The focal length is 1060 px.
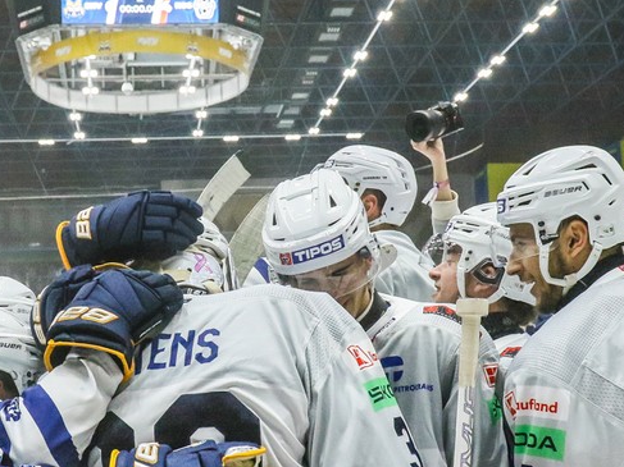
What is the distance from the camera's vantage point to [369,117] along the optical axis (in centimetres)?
1566

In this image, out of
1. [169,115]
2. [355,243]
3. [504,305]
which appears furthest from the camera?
[169,115]

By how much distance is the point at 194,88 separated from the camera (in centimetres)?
949

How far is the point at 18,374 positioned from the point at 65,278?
0.36 metres

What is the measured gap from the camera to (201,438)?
1.46m

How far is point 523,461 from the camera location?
69.0 inches

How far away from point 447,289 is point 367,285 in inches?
39.4

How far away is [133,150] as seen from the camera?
14942 mm

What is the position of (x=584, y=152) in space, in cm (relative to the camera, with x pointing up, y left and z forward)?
(15, -51, 205)

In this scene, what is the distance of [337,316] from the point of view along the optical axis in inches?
62.4

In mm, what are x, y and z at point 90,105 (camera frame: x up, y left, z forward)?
(1066, 1846, 8807)

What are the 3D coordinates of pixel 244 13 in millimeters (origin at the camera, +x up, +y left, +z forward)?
(1552, 486, 7611)

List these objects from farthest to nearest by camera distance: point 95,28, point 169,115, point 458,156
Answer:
1. point 169,115
2. point 458,156
3. point 95,28

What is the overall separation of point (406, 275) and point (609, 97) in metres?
12.1

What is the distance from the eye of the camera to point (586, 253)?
77.1 inches

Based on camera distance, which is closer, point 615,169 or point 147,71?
point 615,169

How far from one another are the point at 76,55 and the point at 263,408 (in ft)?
22.1

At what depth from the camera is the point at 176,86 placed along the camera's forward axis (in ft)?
31.3

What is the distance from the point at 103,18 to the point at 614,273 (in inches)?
233

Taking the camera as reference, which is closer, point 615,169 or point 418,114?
point 615,169

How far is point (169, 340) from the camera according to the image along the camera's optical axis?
1506 millimetres

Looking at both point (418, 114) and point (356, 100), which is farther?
point (356, 100)

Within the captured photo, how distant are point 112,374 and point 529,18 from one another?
40.1 ft
